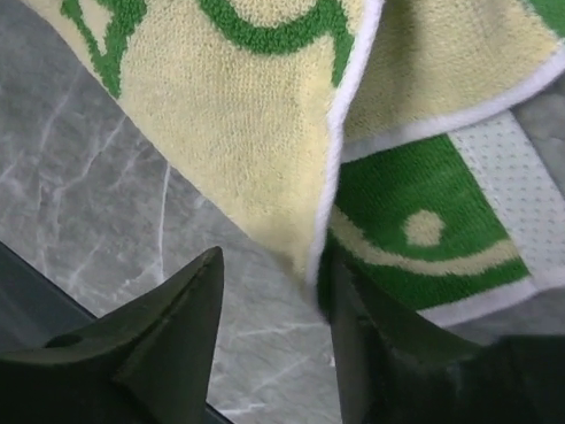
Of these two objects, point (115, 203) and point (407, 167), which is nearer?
point (407, 167)

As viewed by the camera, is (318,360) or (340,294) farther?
(318,360)

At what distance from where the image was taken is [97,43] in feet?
0.462

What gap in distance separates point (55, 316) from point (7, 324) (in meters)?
0.060

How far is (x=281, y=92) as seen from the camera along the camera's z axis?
4.70 inches

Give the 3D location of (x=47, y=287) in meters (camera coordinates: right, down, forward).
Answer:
(-0.138, 0.045, 0.267)

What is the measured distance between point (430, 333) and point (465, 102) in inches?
2.75

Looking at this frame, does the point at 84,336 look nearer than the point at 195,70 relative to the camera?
Yes

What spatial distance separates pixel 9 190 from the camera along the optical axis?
0.253 metres

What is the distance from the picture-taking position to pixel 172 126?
14.2 centimetres

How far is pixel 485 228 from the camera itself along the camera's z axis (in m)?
0.133

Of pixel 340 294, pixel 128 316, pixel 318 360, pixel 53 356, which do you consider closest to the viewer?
pixel 53 356

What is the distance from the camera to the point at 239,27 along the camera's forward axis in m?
0.116

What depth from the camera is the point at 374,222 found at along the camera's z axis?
0.485 ft

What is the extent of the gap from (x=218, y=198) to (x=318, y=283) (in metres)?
0.042

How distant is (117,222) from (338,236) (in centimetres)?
11.6

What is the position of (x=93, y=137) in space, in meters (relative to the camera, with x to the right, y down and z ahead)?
(-0.085, -0.034, 0.204)

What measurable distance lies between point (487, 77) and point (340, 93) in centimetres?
4.0

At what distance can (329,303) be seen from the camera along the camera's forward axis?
14.4 cm

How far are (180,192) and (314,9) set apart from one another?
0.105 m

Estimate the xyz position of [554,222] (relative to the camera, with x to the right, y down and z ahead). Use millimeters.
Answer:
(76, 3, 124)

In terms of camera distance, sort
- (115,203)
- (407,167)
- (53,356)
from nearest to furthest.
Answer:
(53,356), (407,167), (115,203)

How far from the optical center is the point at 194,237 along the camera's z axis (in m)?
0.195
